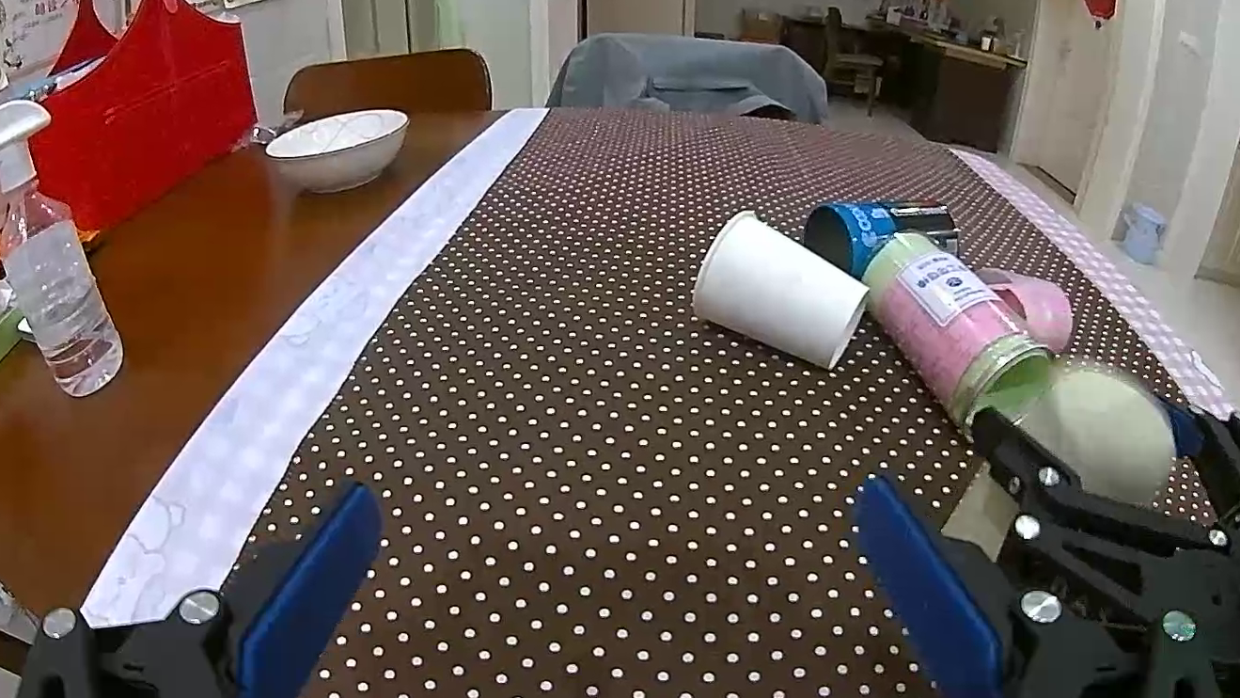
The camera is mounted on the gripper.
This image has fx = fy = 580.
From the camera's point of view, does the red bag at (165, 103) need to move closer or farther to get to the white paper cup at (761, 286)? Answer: Closer.
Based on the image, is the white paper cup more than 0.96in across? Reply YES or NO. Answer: YES.
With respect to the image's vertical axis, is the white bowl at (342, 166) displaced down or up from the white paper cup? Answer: Up.
